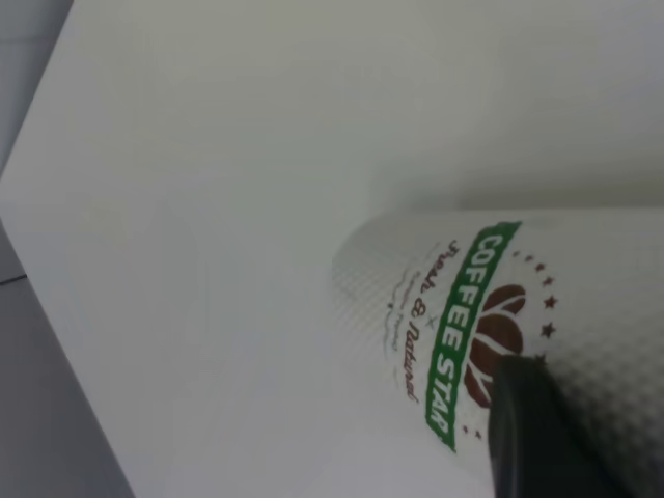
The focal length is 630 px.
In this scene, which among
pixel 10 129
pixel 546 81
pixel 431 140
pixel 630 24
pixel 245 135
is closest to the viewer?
pixel 630 24

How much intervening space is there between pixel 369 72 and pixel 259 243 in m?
0.111

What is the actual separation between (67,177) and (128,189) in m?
0.072

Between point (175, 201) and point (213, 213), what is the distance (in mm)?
32

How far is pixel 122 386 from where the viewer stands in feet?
1.562

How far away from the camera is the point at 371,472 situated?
31.2 cm

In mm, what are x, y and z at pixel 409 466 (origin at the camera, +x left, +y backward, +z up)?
(-32, -292, -96)

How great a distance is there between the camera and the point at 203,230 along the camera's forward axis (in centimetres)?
34.3

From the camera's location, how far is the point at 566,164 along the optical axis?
0.655 ft

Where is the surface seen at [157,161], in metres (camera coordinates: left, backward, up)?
(0.100, -0.351, 0.052)

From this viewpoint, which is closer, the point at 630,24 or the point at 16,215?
the point at 630,24

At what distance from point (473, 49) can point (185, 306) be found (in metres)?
0.241

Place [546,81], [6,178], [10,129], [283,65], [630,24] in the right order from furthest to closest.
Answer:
[6,178] → [10,129] → [283,65] → [546,81] → [630,24]

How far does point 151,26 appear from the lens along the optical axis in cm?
31.5

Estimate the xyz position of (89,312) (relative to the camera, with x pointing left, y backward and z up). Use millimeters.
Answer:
(184, -472, -42)

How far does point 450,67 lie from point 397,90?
0.077 feet

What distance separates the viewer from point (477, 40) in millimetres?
206

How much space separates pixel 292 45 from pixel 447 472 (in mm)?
192

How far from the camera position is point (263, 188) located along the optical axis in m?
0.300

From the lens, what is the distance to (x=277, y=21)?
0.261m

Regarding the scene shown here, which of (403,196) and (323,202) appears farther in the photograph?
(323,202)

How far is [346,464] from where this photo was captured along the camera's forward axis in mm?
324
